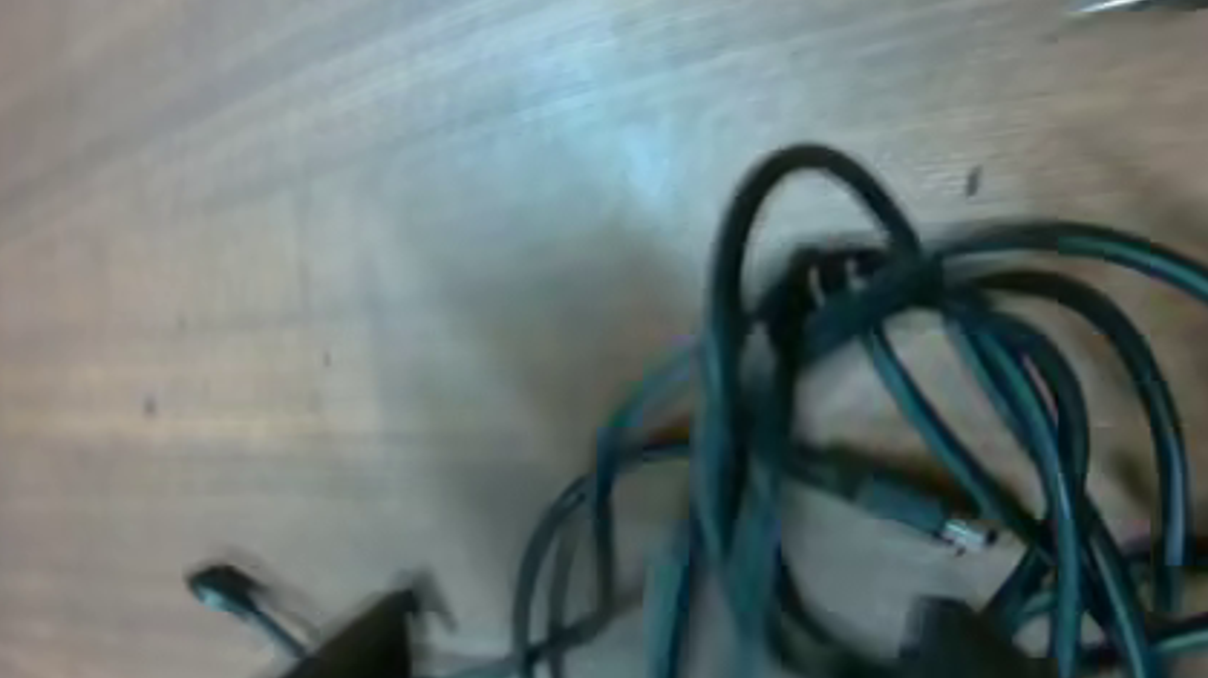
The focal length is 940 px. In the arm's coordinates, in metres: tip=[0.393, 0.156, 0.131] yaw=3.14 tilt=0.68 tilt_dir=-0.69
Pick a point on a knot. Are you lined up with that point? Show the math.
Knot: at (924, 416)
Going straight down, the gripper lands at: (1009, 441)
Gap right in the picture ≈ -0.019 m
Gap up in the picture ≈ 0.005 m
Picture right, in the arm's axes = (cos(yaw), sin(yaw)) = (cos(3.14), sin(3.14)) = (-1.000, 0.002)
Picture up, in the arm's axes = (-sin(yaw), cos(yaw)) = (-0.002, -1.000)
Move = gap right * picture right + gap up * picture up = -0.019 * (-1.000, 0.002) + 0.005 * (-0.002, -1.000) = (0.019, -0.005) m
New position = tip + move = (0.393, 0.156) + (0.019, -0.005) = (0.412, 0.151) m
Length of the move = sqrt(0.019^2 + (-0.005)^2) = 0.01965 m
Lined up (within 0.02 m)? 0.01965 < 0.02, so yes
